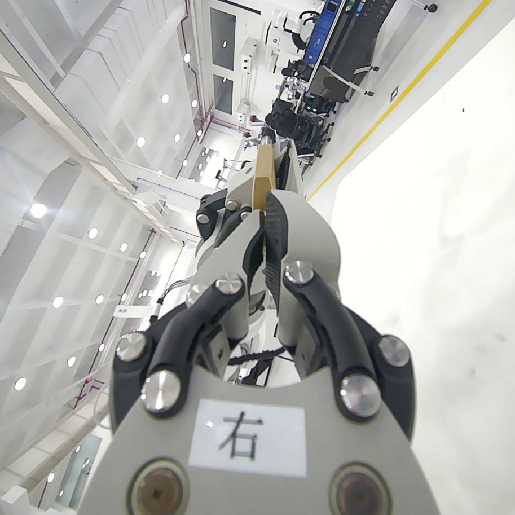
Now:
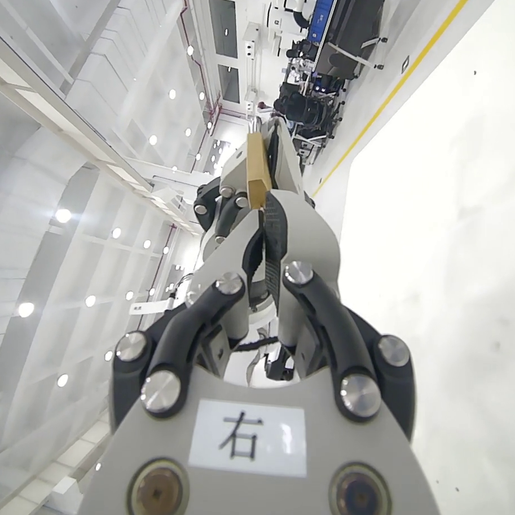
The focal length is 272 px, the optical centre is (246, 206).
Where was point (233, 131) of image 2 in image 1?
[222, 140]
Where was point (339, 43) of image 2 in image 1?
[333, 67]
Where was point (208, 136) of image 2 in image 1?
[197, 143]
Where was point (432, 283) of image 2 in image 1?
[412, 307]
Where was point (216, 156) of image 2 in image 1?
[204, 164]
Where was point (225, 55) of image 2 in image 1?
[222, 66]
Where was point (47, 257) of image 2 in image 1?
[17, 252]
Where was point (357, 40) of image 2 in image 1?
[351, 66]
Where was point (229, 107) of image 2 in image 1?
[221, 117]
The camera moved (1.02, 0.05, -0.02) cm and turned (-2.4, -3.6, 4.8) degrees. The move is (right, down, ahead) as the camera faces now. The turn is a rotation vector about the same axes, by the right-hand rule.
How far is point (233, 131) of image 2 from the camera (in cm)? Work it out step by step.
Match in image 1: (222, 140)
Lens distortion: small
Corrected for the turn = (222, 140) rotated by (2.4, 3.6, -4.8) degrees = (233, 130)
Disparity in y = 130 − 131 = -1 px, too small to triangulate
Estimated depth ≈ 807.6 cm
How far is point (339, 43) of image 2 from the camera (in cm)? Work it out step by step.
Match in image 1: (333, 67)
Lens distortion: small
Corrected for the turn = (333, 67) rotated by (2.4, 3.6, -4.8) degrees = (341, 41)
Disparity in x = 341 − 339 = 2 px, too small to triangulate
Estimated depth ≈ 341.0 cm
